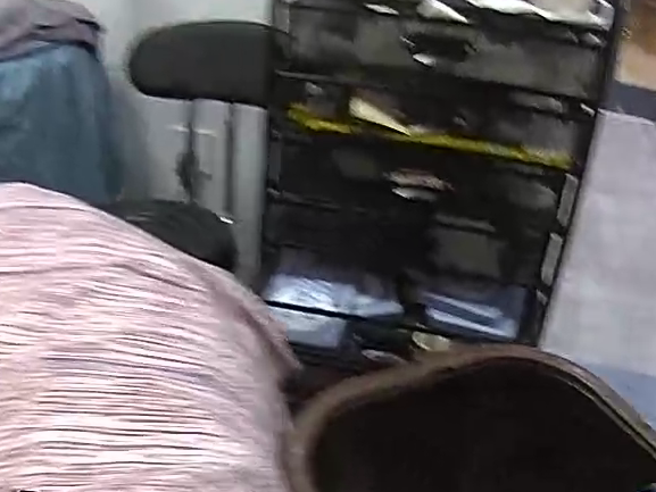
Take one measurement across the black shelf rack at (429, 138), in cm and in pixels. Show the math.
Actual span ≈ 34.8 cm
Opposite edges: (268, 140), (588, 154)
Span in pixels = √((588 - 268)² + (154 - 140)²) = 320 px
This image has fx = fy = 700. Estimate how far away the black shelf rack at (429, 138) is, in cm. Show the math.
Depth = focal length · actual span / span in pixels = 700 · 34.8 / 320 = 76.1 cm
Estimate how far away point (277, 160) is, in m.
0.779
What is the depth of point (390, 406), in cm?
39.8
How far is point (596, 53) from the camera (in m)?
0.624
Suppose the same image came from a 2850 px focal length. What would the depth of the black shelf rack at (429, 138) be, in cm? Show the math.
Depth = focal length · actual span / span in pixels = 2850 · 34.8 / 320 = 309.9 cm
